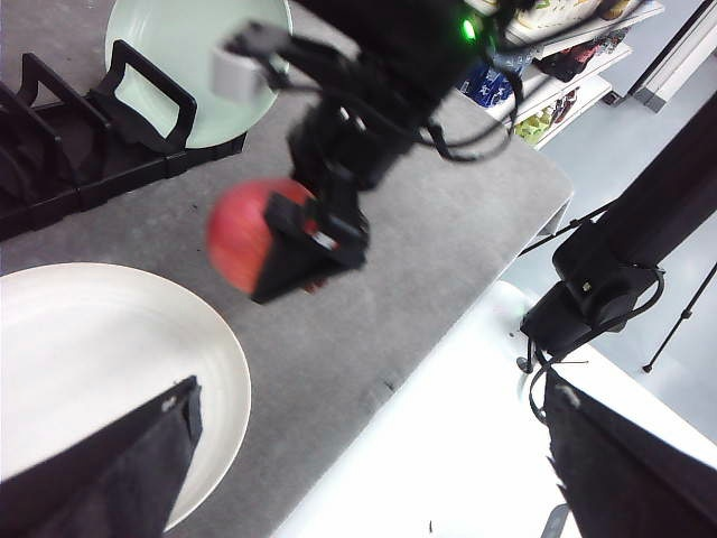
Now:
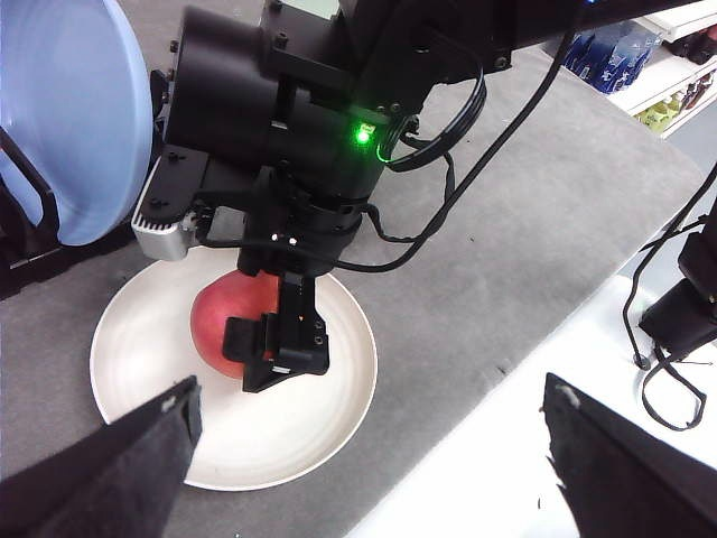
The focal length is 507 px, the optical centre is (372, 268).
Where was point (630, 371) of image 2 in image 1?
[514, 375]
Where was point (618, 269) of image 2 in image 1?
[499, 274]
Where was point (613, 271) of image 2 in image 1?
[495, 277]
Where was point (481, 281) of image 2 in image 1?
[367, 294]
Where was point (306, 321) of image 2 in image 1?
moved
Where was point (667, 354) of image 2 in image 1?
[548, 356]
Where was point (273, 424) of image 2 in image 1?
hidden
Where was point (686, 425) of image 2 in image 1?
hidden
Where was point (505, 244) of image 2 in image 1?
[391, 254]
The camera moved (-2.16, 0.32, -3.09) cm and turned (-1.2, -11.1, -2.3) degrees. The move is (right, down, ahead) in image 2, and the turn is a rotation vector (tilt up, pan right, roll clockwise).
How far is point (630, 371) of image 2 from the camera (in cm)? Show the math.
Match in image 1: (514, 375)
Lens distortion: small
Corrected for the turn = (514, 375) rotated by (1.2, 11.1, 2.3) degrees = (622, 380)
Disparity in y = 380 - 371 = 9 px, too small to triangulate
Depth ≈ 51.1 cm
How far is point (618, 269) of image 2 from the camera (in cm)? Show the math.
Match in image 1: (499, 274)
Lens distortion: small
Corrected for the turn = (499, 274) rotated by (1.2, 11.1, 2.3) degrees = (610, 271)
Disparity in x = 610 - 618 = -8 px, too small to triangulate
Depth ≈ 61.0 cm
